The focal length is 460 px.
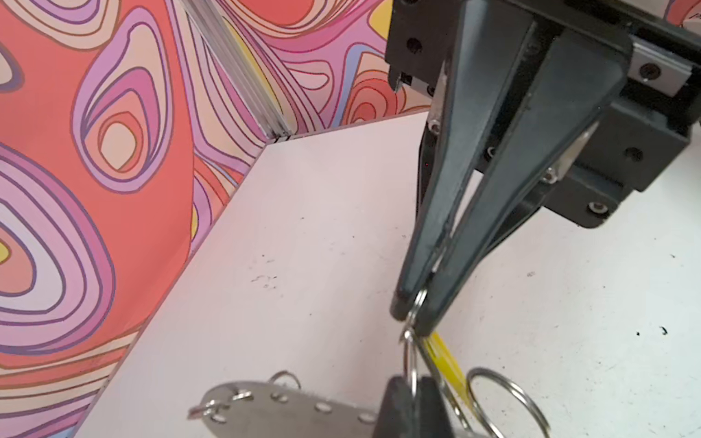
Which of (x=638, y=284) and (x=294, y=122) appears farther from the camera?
(x=294, y=122)

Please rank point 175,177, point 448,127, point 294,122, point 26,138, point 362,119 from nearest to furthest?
1. point 448,127
2. point 26,138
3. point 175,177
4. point 362,119
5. point 294,122

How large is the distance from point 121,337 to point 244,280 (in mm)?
193

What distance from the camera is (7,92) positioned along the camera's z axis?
0.613m

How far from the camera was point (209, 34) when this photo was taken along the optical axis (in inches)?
33.62

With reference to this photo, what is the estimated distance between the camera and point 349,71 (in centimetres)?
83.2

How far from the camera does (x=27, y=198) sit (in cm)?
63.1

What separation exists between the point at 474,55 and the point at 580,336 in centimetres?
35.0

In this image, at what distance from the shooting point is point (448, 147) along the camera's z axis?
0.358ft

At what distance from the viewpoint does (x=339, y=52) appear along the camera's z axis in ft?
2.655

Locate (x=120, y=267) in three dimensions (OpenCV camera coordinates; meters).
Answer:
(-0.319, 0.057, 0.719)

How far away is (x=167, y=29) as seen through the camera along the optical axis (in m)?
0.794

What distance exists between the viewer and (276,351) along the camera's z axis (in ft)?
1.818

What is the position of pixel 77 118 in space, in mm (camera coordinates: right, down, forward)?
(-371, -136, 677)

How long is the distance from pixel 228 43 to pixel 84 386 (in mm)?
548

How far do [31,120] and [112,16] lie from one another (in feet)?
0.634

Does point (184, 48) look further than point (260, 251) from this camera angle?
Yes
